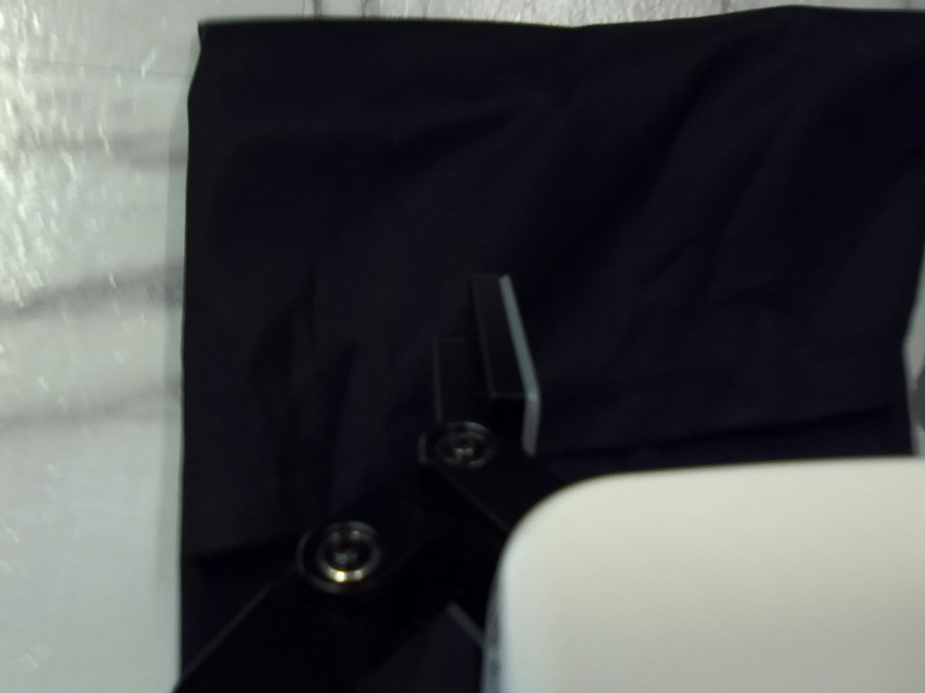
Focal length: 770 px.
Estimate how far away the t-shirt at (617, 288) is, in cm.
26.4
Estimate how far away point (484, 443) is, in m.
0.107
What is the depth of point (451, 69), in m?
0.265
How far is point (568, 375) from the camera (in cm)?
25.9
